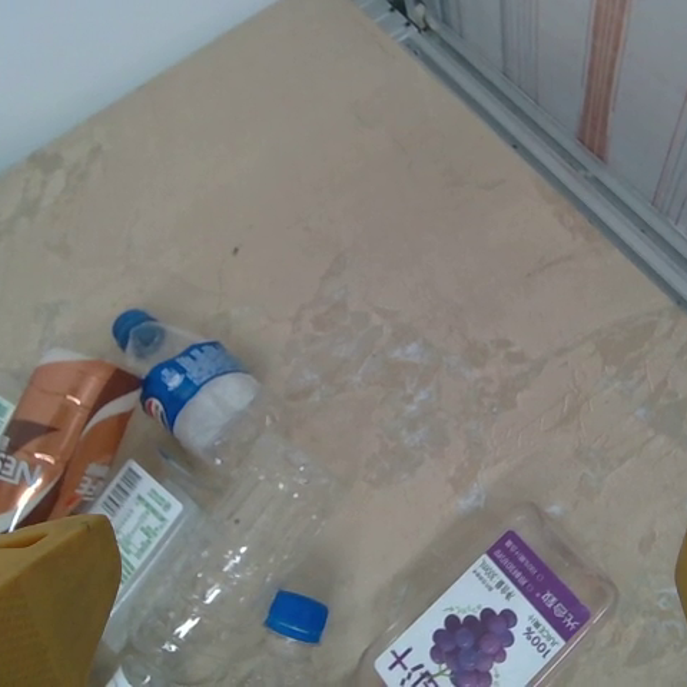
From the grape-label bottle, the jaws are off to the left as seen in the photo.
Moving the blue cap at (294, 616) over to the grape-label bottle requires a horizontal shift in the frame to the right.
